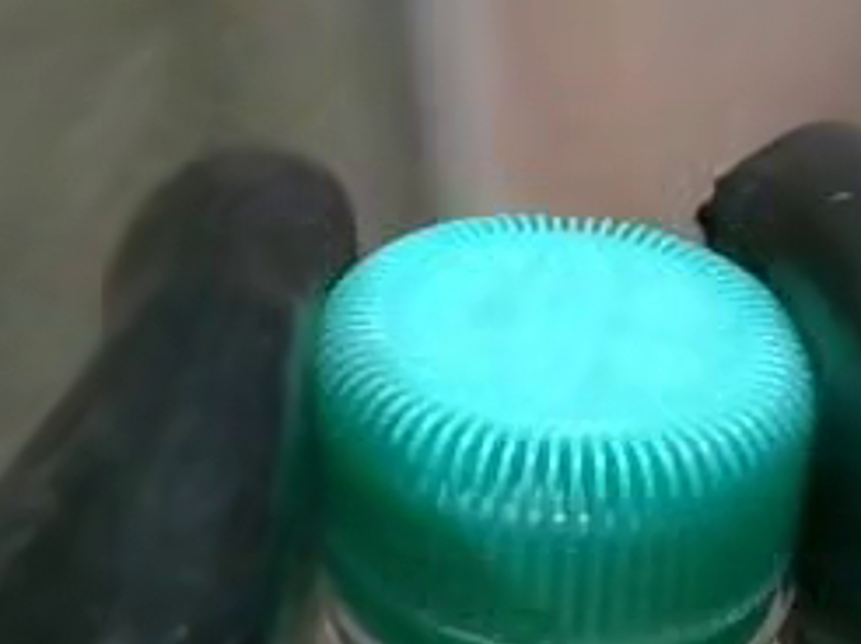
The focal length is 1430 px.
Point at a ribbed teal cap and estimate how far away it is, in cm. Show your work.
Location: (558, 404)
Edges: (323, 460), (806, 460)
Size in pixels = 806 - 323 = 483 px
Physical size ≈ 2.6 cm
Depth = focal length * physical size / size in pixels = 1430 * 2.6 / 483 = 7.7 cm
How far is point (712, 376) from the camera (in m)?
0.079
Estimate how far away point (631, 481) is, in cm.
7.3
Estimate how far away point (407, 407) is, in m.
0.077
